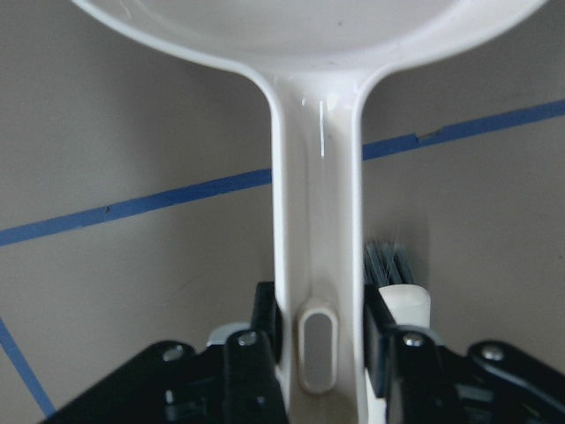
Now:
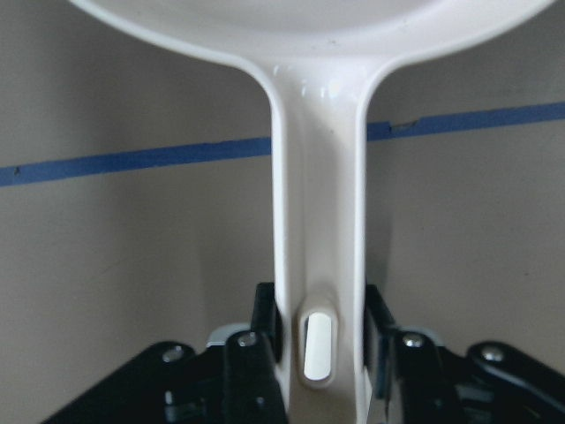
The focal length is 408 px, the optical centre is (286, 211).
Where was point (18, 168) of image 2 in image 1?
[108, 207]
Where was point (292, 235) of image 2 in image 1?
moved
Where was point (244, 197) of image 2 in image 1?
hidden
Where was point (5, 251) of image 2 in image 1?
[100, 278]
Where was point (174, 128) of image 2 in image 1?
[232, 160]
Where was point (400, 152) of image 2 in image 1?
[428, 158]
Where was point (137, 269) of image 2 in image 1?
[209, 284]
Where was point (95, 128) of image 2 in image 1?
[168, 167]
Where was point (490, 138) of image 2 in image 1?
[508, 137]
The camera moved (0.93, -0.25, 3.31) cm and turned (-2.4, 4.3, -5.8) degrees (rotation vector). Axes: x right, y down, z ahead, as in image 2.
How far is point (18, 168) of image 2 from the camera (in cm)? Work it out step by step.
Same point in image 1: (108, 207)
Lens distortion: small
With the camera's turn undone = (108, 207) rotated by (2.4, -4.3, 5.8) degrees = (72, 169)
Parallax in x = 72 - 18 = 54 px
Pixels from centre = 72 - 286 = -214 px
Depth = (focal length × move right - pixels from centre × move ahead) / parallax = (408 × 0.93 - (-214) × 3.31) / 54 = (379.44 - (-708.34)) / 54 = 1087.78 / 54 = 20.1 cm
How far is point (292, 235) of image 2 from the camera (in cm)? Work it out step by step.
Same point in image 1: it moved, so can't triangulate
Estimated depth ≈ 14.9 cm
